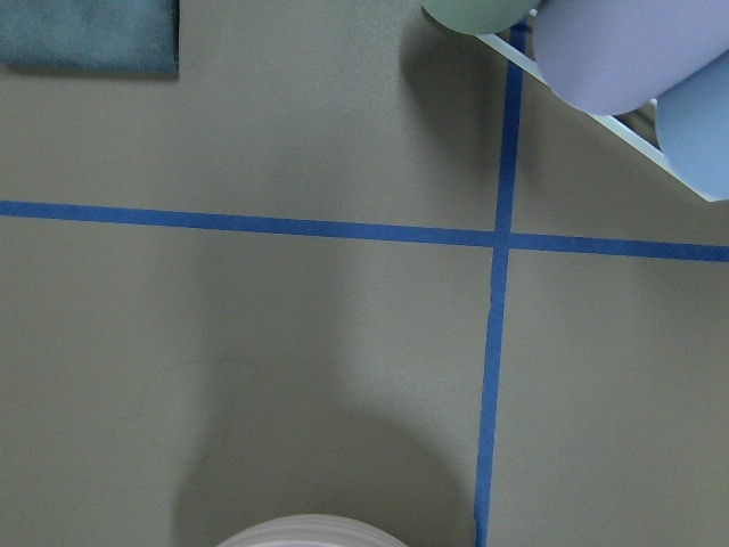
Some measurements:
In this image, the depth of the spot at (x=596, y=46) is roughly 23.5 cm.
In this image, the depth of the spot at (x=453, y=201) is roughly 33.5 cm.
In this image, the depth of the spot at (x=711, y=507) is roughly 33.4 cm.
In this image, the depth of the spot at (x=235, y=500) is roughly 34.7 cm.
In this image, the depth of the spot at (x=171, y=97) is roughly 34.1 cm.
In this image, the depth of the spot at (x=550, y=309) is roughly 33.5 cm.
